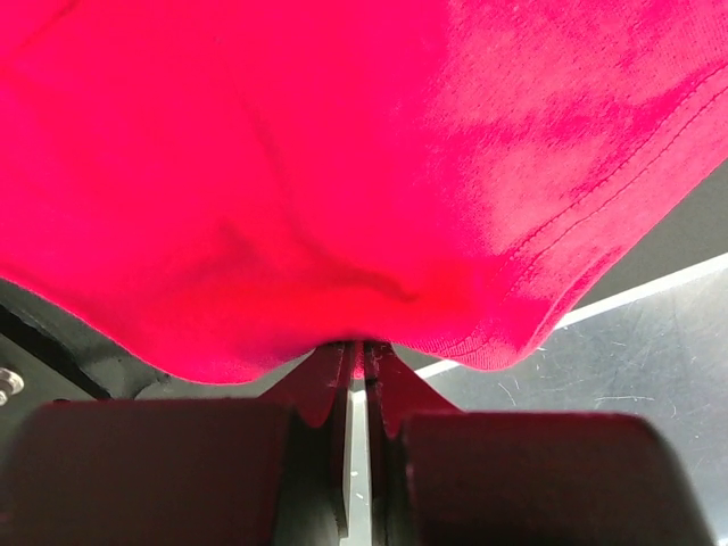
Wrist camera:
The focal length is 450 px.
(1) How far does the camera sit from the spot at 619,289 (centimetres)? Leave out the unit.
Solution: 16.2
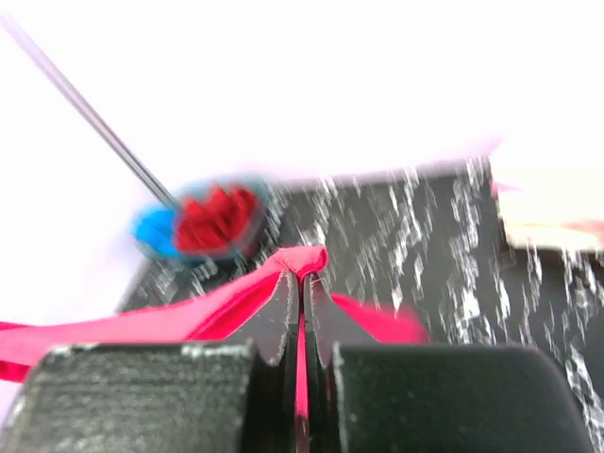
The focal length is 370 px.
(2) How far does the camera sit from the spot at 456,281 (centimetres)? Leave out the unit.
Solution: 66.2
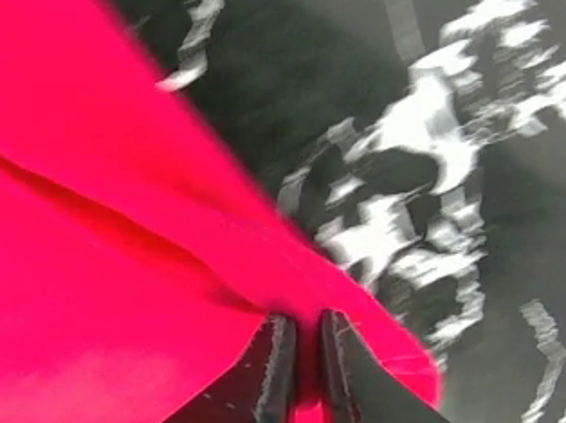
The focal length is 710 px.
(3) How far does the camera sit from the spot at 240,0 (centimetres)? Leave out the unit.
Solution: 16.7
